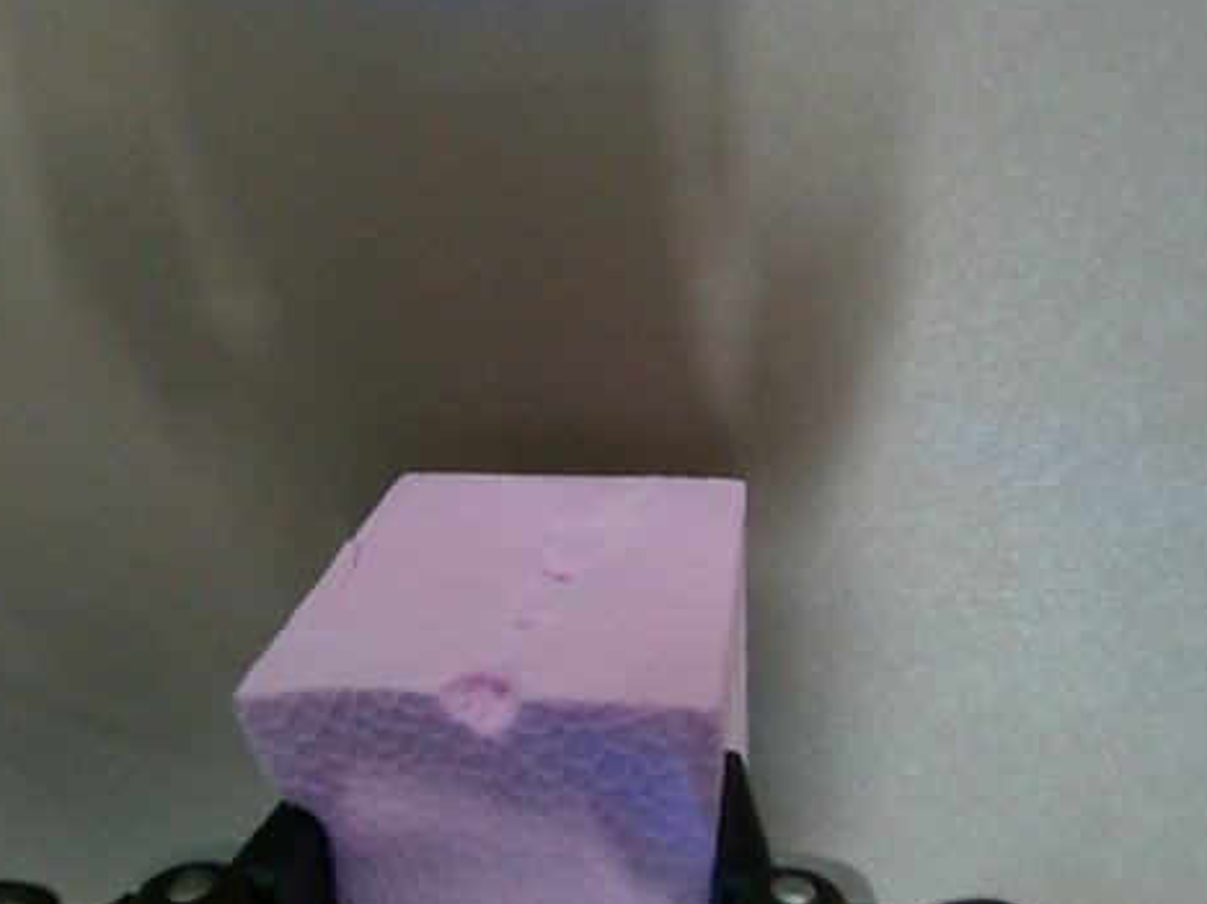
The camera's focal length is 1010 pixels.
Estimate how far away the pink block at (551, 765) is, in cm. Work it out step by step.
Actual span: about 5.7 cm
Endpoints: (258, 760), (718, 768)
Span in pixels = sqrt((718 - 258)^2 + (768 - 760)^2) = 460 px
Depth = focal length * actual span / span in pixels = 1010 * 5.7 / 460 = 12.5 cm
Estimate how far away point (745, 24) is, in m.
0.147
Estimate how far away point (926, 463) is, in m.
0.170
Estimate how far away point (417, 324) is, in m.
0.177
